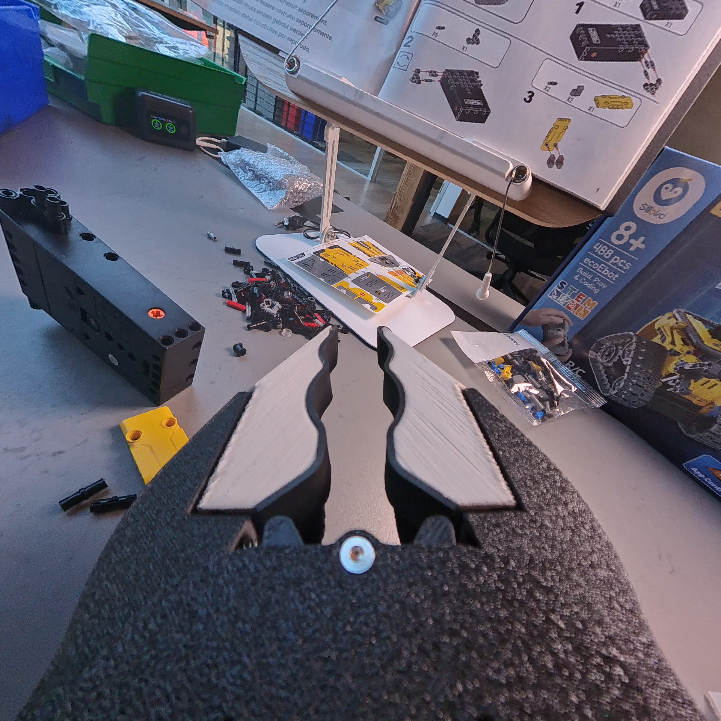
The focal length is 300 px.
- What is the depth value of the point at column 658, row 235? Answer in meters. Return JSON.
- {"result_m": 0.286}
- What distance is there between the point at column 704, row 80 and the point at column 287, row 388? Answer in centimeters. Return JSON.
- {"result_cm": 33.0}
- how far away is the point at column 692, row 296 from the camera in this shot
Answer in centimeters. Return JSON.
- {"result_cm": 27.8}
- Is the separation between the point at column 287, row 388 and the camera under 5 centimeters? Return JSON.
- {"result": false}
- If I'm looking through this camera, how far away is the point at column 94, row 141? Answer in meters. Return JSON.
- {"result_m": 0.403}
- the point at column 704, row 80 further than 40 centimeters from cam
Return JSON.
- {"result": false}
